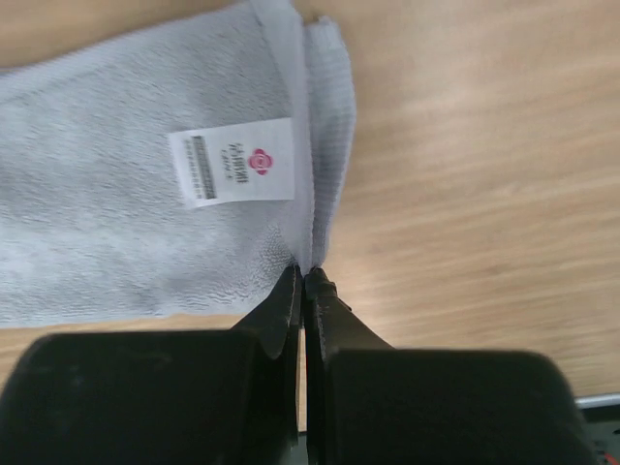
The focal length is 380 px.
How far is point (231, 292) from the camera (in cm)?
18.9
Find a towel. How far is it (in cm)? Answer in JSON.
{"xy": [102, 242], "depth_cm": 17.8}
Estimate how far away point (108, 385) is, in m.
0.032
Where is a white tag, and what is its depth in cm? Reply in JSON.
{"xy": [239, 162], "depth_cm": 15.9}
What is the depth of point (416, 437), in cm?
3.0
